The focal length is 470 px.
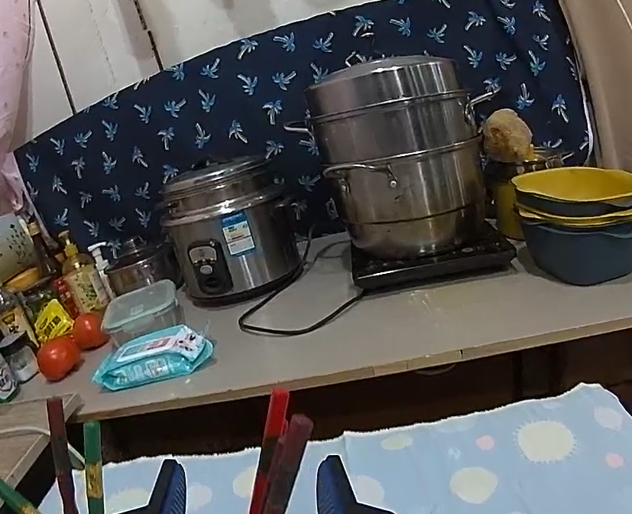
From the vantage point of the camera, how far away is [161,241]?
124.5cm

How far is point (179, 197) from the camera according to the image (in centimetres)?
88.1

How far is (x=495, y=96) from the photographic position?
1001 millimetres

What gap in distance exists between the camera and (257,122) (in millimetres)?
1088

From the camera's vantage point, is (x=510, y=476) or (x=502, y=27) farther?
(x=502, y=27)

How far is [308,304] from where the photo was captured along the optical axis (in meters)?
0.820

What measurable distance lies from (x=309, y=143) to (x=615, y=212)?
705 mm

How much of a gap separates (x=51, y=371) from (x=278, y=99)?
76.4 cm

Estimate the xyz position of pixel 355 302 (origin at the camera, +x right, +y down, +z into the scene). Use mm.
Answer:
(66, 74, 785)

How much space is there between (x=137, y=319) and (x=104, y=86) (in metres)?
0.761

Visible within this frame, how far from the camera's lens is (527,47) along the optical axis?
92.8cm

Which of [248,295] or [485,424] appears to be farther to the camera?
[248,295]

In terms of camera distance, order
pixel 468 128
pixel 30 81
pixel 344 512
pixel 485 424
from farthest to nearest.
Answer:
pixel 30 81
pixel 468 128
pixel 485 424
pixel 344 512

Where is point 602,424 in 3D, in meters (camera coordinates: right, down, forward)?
(0.309, 0.154, 0.412)

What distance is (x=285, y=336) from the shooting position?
724 millimetres

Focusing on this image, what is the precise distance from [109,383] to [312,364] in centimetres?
32.8

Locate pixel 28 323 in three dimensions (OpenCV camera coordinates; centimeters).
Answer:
(-63.9, 12.5, 91.4)

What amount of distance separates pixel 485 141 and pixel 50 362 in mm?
926

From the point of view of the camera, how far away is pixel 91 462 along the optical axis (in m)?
0.196

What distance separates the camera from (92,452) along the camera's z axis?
198 mm

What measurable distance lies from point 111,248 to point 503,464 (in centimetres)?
116.2

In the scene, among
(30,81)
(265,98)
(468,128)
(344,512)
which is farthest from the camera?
(30,81)
